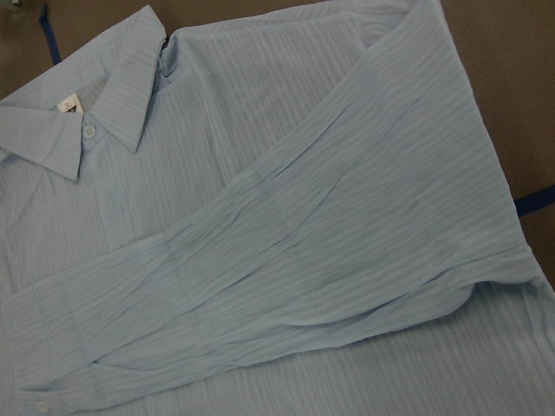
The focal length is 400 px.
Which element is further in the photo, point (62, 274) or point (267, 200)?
point (62, 274)

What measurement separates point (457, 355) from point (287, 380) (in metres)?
0.111

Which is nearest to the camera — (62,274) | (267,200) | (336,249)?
(336,249)

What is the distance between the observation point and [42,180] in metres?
0.380

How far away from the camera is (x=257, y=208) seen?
0.295 m

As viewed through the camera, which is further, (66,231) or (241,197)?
(66,231)

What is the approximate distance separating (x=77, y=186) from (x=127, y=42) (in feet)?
0.447

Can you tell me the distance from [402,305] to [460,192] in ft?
0.251

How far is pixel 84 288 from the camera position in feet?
1.138

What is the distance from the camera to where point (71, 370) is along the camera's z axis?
34.1 centimetres

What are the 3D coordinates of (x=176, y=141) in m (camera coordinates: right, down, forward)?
(-0.084, -0.054, 0.330)

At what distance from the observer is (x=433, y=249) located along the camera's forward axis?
240mm

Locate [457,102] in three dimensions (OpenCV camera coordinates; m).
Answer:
(0.108, -0.063, 0.242)

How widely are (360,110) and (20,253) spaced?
1.110 feet

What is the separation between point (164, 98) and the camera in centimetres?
33.8

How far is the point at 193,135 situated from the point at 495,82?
0.218 metres

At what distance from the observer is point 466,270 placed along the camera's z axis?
22.5 cm

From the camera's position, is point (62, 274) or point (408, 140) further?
point (62, 274)

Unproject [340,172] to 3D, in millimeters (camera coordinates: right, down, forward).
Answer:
(43, -23, 276)

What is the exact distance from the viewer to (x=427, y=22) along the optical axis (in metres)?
0.255

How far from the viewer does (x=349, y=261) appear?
0.873 ft

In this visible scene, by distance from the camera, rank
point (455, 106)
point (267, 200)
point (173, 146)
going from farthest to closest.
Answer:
point (173, 146), point (267, 200), point (455, 106)

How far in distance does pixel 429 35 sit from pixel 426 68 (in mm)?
22
